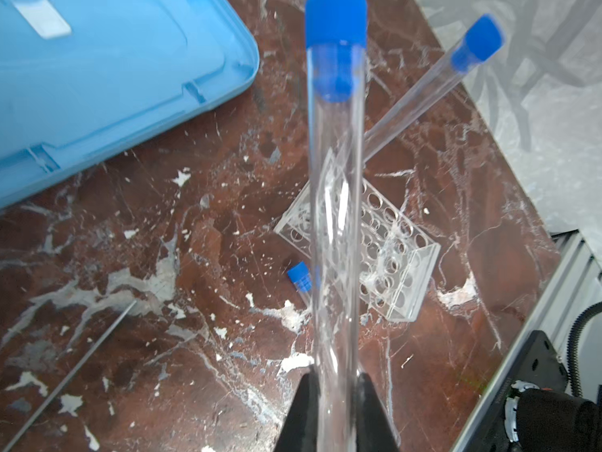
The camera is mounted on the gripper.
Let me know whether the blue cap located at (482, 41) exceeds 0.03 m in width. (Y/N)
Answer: N.
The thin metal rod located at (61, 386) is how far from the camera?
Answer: 0.15 m.
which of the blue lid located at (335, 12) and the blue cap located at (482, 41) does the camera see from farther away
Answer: The blue cap.
